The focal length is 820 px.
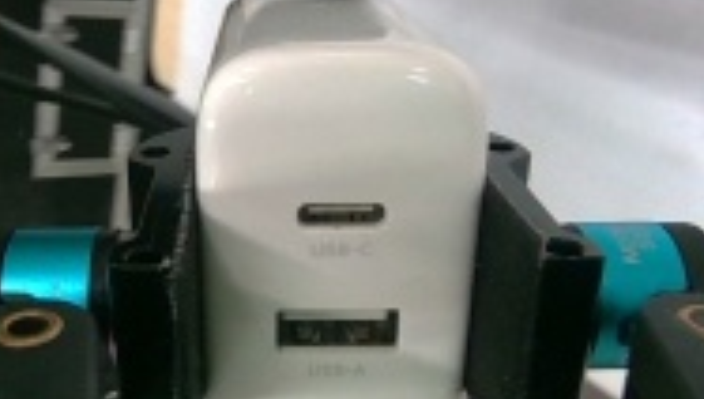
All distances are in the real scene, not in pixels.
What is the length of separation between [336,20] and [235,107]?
0.064 feet

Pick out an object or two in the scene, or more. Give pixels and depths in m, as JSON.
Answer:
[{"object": "white USB charger", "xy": [340, 156], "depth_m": 0.092}]

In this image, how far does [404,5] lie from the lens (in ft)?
1.127

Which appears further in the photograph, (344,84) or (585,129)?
(585,129)

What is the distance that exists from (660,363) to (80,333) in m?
0.050

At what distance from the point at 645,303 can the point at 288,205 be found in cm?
3.8

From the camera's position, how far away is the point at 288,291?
0.097 metres

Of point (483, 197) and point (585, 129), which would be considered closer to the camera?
point (483, 197)

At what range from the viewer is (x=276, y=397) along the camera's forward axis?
0.103m

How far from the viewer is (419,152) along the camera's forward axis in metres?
0.093

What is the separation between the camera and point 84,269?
0.279 ft

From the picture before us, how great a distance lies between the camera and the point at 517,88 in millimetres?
299

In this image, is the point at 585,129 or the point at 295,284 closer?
the point at 295,284

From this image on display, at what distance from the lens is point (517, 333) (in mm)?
90

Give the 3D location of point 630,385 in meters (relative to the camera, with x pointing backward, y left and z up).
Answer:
(-0.080, -0.026, -0.017)

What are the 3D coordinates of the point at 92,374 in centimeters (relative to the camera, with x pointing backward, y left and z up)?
(-6.5, 2.1, -1.4)

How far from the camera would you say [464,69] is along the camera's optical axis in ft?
0.304
